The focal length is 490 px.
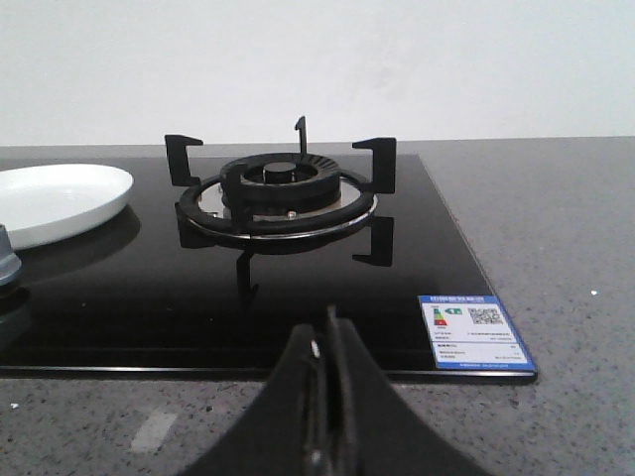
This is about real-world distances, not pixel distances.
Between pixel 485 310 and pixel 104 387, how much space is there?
205 millimetres

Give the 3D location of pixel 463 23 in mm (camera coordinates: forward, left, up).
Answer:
(656, -199, 271)

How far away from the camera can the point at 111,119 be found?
2.370 ft

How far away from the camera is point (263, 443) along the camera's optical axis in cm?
6.6

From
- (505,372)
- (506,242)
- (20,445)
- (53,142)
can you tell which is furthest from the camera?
(53,142)

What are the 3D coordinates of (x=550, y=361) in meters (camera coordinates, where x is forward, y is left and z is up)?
(0.250, -0.119, -0.068)

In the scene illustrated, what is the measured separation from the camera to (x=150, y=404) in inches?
8.96

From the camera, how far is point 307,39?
67.0 centimetres

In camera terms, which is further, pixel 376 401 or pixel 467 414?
pixel 467 414

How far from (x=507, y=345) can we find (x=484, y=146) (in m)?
0.46

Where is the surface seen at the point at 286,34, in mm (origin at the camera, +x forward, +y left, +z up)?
(669, 38, 262)

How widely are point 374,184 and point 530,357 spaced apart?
8.94 inches

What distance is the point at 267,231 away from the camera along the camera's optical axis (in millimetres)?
376

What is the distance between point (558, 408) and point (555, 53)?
587 millimetres

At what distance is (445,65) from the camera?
677mm

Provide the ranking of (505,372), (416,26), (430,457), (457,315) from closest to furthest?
(430,457), (505,372), (457,315), (416,26)

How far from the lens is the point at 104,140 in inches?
28.90

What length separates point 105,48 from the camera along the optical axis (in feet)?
2.24

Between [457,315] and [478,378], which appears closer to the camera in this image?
[478,378]

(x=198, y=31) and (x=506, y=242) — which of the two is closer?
(x=506, y=242)

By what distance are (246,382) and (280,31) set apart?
548 millimetres

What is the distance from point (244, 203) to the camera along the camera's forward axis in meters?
0.40

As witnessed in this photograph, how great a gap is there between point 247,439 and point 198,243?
323 mm
